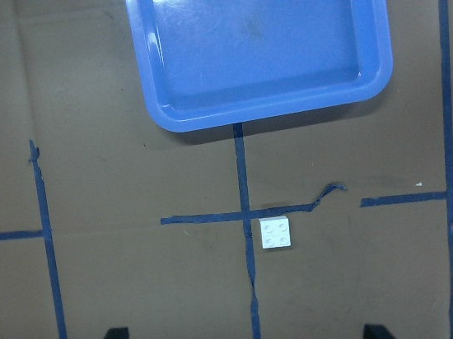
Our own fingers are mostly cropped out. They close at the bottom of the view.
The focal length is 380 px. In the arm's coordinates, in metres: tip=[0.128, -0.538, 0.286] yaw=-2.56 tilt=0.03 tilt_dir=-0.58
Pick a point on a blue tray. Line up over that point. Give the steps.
Blue tray: pixel (222, 62)
Going straight down, the gripper lands at: (230, 231)
Gap right in the picture ≈ -0.006 m
Gap up in the picture ≈ 0.195 m
Picture right, in the arm's axes = (cos(yaw), sin(yaw)) = (cos(-2.56), sin(-2.56)) = (-0.836, -0.549)
Picture up, in the arm's axes = (-sin(yaw), cos(yaw)) = (0.549, -0.836)
Move = gap right × picture right + gap up × picture up = -0.006 × (-0.836, -0.549) + 0.195 × (0.549, -0.836) = (0.112, -0.160) m
Target = tip + move = (0.128, -0.538) + (0.112, -0.160) = (0.240, -0.698) m
Length of the move = √(0.112² + (-0.160)²) = 0.195 m
Lined up before the move (within 0.02 m)? 0.195 ≥ 0.02, so no
